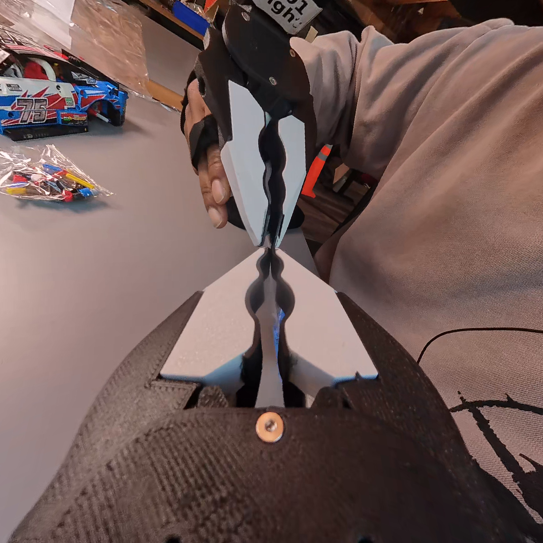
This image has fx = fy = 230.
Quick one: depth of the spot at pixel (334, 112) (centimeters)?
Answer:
33.1 cm
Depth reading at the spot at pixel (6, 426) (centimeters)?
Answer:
11.7 cm
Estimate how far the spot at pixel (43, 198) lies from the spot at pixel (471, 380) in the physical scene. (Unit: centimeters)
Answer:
38.6 cm
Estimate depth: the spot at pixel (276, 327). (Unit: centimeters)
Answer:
24.1 cm
